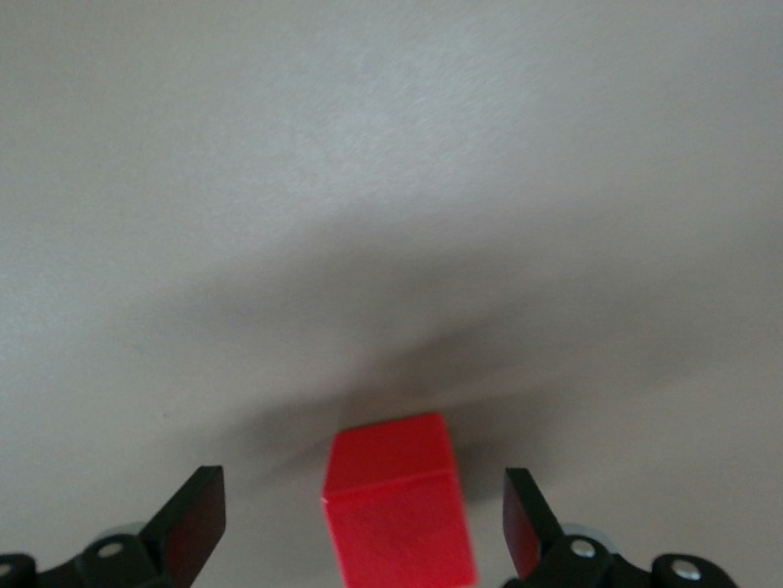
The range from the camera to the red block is 17 cm.
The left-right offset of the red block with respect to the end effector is 1 cm to the right.
